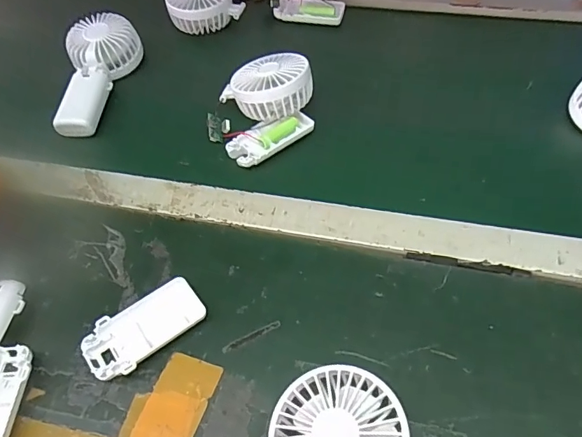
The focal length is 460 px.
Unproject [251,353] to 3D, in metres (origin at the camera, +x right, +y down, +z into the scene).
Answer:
(-0.032, 0.109, 0.369)

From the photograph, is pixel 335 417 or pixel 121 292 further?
pixel 121 292

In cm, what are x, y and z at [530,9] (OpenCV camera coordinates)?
(31.6, -27.5, 60.2)

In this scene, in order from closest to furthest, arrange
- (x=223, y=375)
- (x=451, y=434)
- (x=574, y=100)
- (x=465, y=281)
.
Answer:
(x=451, y=434) < (x=223, y=375) < (x=465, y=281) < (x=574, y=100)

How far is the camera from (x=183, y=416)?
0.342 meters

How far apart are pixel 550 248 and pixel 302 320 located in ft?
0.741

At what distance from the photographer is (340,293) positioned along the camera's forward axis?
39.4 cm

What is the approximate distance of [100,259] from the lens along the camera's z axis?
0.425 m

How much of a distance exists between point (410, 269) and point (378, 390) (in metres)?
0.134

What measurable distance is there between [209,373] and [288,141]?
0.825ft

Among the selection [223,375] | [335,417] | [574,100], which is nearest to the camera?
[335,417]

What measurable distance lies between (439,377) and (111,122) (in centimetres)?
43.9

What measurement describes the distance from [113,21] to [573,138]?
55.1 cm

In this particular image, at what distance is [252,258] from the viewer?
41.9 centimetres

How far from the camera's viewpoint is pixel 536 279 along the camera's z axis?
392 mm

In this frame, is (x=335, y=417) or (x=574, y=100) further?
(x=574, y=100)

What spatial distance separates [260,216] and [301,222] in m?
0.040

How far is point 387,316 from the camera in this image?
0.382 m

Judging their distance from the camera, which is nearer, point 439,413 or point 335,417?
point 335,417

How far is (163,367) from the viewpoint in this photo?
14.33 inches

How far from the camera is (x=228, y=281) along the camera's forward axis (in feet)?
1.336

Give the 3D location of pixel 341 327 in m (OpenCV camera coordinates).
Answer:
(0.042, 0.089, 0.376)

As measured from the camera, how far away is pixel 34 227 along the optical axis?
43.8 cm
